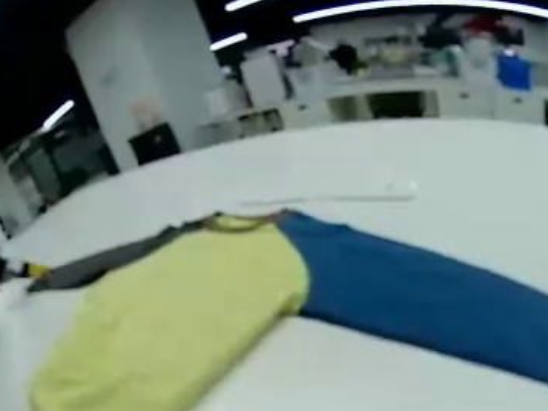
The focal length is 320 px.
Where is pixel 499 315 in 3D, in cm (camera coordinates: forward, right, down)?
(20.9, 19.0, 7.5)

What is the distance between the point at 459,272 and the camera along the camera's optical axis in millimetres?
271

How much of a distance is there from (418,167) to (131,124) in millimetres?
2928

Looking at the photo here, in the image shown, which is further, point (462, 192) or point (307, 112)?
point (307, 112)

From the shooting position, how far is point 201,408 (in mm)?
198

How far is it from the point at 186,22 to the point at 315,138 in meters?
2.912

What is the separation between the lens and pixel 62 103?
4383mm

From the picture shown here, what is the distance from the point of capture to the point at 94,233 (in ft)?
2.324

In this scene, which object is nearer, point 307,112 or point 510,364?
point 510,364

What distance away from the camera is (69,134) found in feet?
14.887

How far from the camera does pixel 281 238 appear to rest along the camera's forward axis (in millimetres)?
405

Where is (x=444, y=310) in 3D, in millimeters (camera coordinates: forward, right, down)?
(232, 144, 79)

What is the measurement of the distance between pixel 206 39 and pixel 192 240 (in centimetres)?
343.6

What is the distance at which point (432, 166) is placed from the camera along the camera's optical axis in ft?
1.768

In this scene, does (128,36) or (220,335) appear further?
(128,36)

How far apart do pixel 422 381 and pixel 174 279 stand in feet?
1.008

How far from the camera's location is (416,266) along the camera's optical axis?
0.967ft
